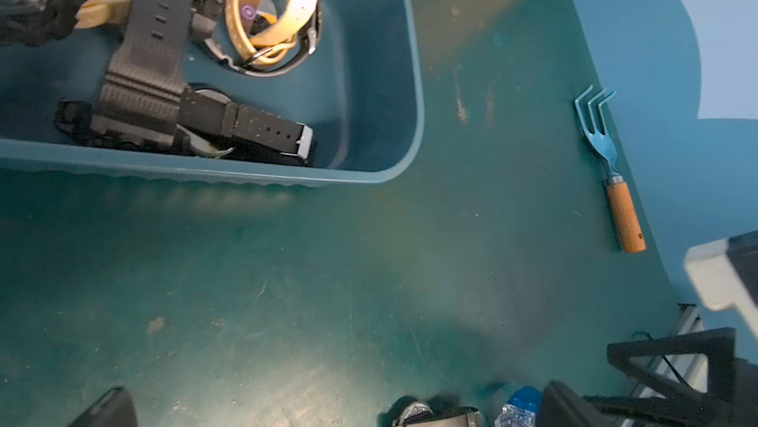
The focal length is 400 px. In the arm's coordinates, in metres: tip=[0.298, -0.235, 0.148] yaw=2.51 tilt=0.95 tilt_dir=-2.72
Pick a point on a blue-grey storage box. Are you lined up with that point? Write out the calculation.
Blue-grey storage box: at (410, 73)
Going straight down, the gripper lands at: (185, 337)
Gap right in the picture ≈ 0.101 m
Gap up in the picture ≈ 0.138 m
Picture right, in the arm's axes = (cos(yaw), sin(yaw)) = (cos(2.51), sin(2.51)) = (-0.807, 0.590)
Picture up, in the arm's axes = (-sin(yaw), cos(yaw)) = (-0.590, -0.807)
Move = gap right × picture right + gap up × picture up = 0.101 × (-0.807, 0.590) + 0.138 × (-0.590, -0.807) = (-0.163, -0.052) m
Target = tip + move = (0.298, -0.235) + (-0.163, -0.052) = (0.135, -0.287) m
Distance to move = √((-0.163)² + (-0.052)²) = 0.171 m
Lined up (within 0.02 m)? 0.171 ≥ 0.02, so no
